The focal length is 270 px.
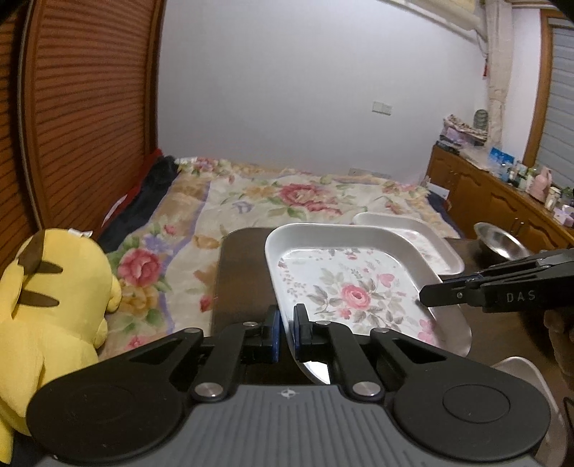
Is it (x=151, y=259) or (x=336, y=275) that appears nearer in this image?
(x=336, y=275)

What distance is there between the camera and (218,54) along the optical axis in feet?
4.97

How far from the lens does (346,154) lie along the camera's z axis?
208.0 cm

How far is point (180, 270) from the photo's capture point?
624mm

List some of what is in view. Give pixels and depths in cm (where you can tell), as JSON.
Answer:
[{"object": "floral cover", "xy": [287, 194], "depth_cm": 113.9}, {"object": "dark table", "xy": [240, 280], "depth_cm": 27.8}, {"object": "wooden sideboard", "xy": [502, 208], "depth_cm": 130.5}, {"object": "metal bowl", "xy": [496, 244]}, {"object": "yellow plush toy", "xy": [47, 298]}]

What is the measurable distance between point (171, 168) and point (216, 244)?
1.639 feet

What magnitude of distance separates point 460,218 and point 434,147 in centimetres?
74.6

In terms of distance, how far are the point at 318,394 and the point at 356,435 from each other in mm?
17

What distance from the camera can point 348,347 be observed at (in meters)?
0.09

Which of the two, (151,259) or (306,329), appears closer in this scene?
(306,329)

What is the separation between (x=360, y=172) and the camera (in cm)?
217.7

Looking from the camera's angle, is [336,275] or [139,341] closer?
[336,275]

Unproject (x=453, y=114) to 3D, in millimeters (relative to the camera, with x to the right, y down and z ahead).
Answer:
(1482, -1214, 1875)

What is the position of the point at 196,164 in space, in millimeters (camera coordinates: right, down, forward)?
(-444, -387, 1152)

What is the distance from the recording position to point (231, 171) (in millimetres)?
1228

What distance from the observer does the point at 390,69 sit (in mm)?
1677

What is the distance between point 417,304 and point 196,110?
206.9cm

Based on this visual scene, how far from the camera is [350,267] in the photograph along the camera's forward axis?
208 millimetres
